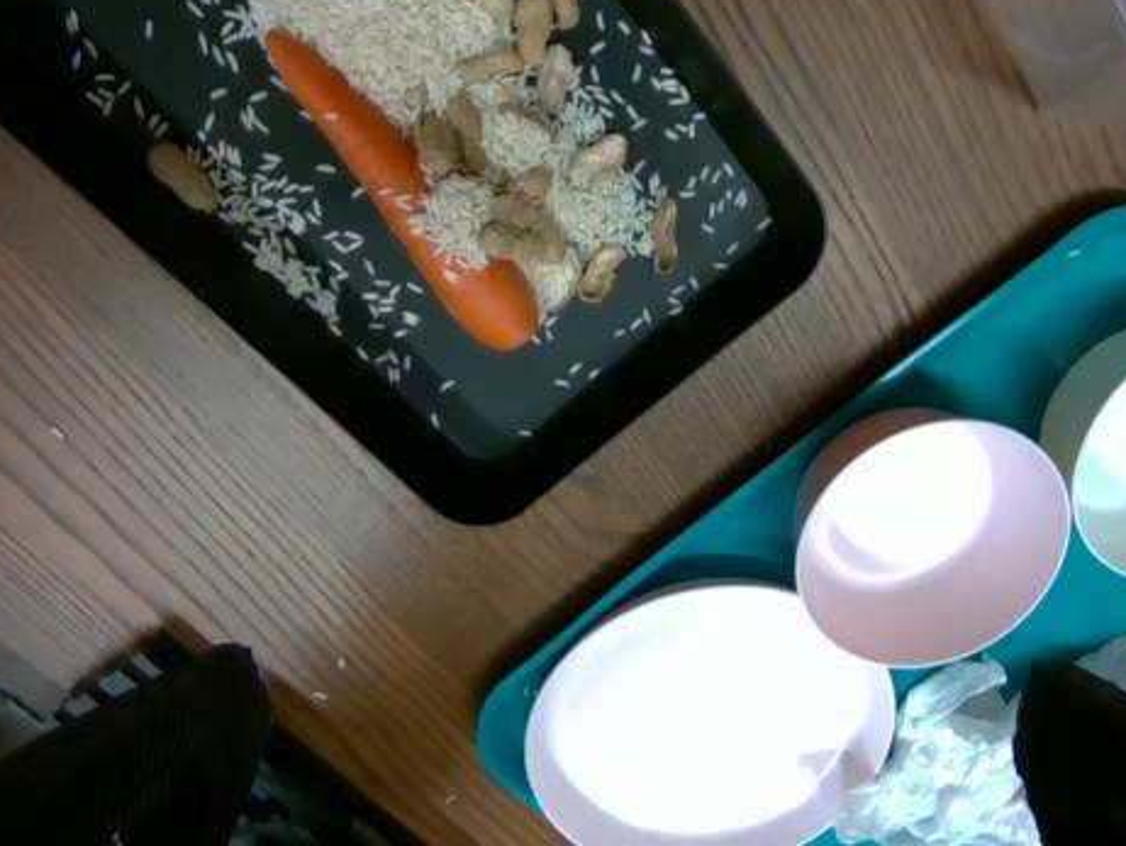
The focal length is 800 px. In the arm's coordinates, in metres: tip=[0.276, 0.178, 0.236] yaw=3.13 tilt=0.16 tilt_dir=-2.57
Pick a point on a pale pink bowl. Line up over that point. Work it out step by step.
Pale pink bowl: at (929, 493)
Where the gripper would land: (561, 282)
Error right in the image: about 0.165 m
Error up in the image: about -0.100 m
Image right, in the arm's axes = (cos(yaw), sin(yaw)) = (cos(3.13), sin(3.13)) = (-1.000, 0.012)
Image up, in the arm's axes = (-sin(yaw), cos(yaw)) = (-0.012, -1.000)
Move = error right * image right + error up * image up = 0.165 * (-1.000, 0.012) + (-0.100) * (-0.012, -1.000) = (-0.164, 0.102) m
New position = tip + move = (0.276, 0.178) + (-0.164, 0.102) = (0.112, 0.280) m
Length of the move = sqrt((-0.164)^2 + 0.102^2) = 0.193 m
Lined up before moving (within 0.02 m)? 0.193 >= 0.02, so no
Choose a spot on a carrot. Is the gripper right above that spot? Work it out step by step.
Carrot: at (486, 296)
Where the gripper would land: (561, 282)
Error right in the image: about -0.028 m
Error up in the image: about -0.001 m
Image right, in the arm's axes = (cos(yaw), sin(yaw)) = (cos(3.13), sin(3.13)) = (-1.000, 0.012)
Image up, in the arm's axes = (-sin(yaw), cos(yaw)) = (-0.012, -1.000)
Move = error right * image right + error up * image up = -0.028 * (-1.000, 0.012) + (-0.001) * (-0.012, -1.000) = (0.028, 0.001) m
New position = tip + move = (0.276, 0.178) + (0.028, 0.001) = (0.304, 0.179) m
Length of the move = sqrt(0.028^2 + 0.001^2) = 0.028 m
Lined up (within 0.02 m)? 0.028 >= 0.02, so no
